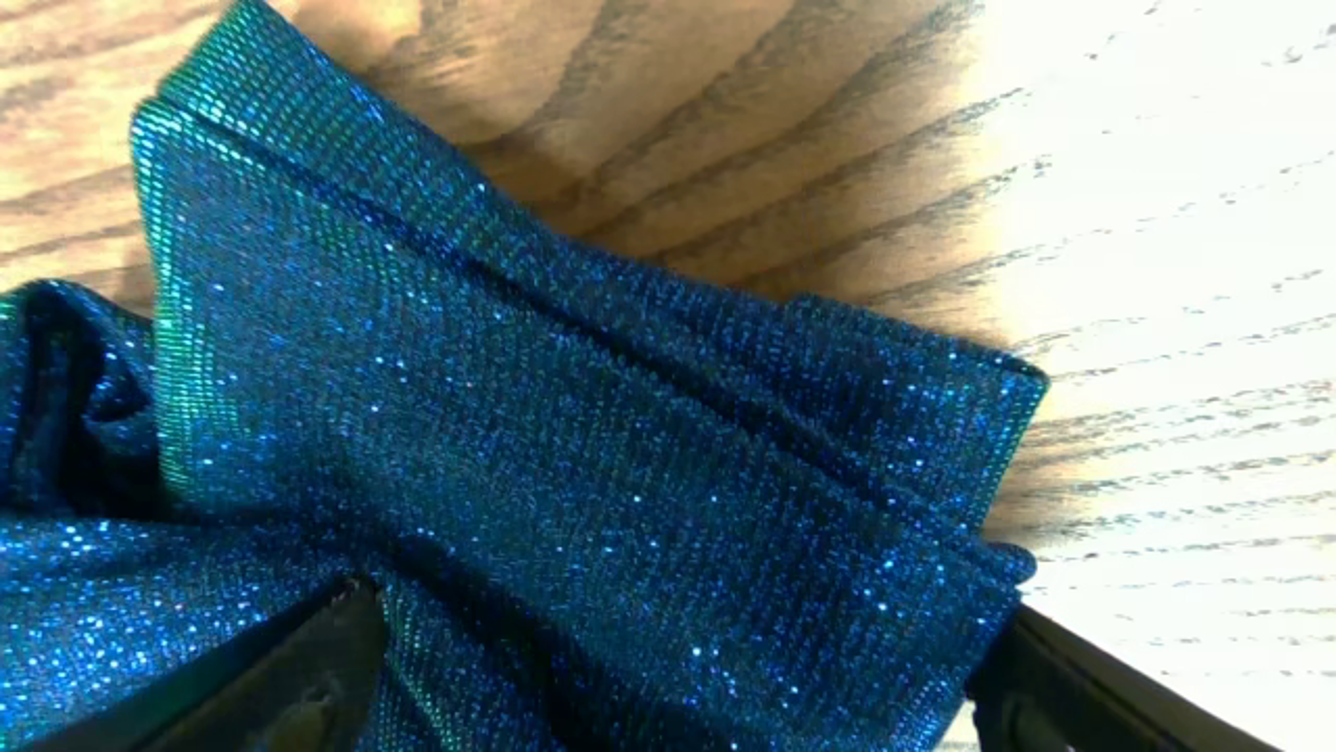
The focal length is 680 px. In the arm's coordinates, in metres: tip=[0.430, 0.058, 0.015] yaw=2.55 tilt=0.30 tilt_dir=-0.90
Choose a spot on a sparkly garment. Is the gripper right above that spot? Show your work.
Sparkly garment: pixel (648, 473)
Going straight down, the gripper lands at: (665, 617)
Offset right in the image ≈ -0.004 m
Offset up in the image ≈ 0.020 m
Image right, in the arm's axes = (cos(yaw), sin(yaw)) = (cos(2.55), sin(2.55)) = (-0.830, 0.558)
Image up, in the arm's axes = (-sin(yaw), cos(yaw)) = (-0.558, -0.830)
Move = offset right × image right + offset up × image up = -0.004 × (-0.830, 0.558) + 0.020 × (-0.558, -0.830) = (-0.008, -0.019) m
Goal = tip + move = (0.430, 0.058) + (-0.008, -0.019) = (0.422, 0.039) m
Length of the move = √((-0.008)² + (-0.019)²) = 0.021 m
Lined up (within 0.02 m)? 0.021 ≥ 0.02, so no
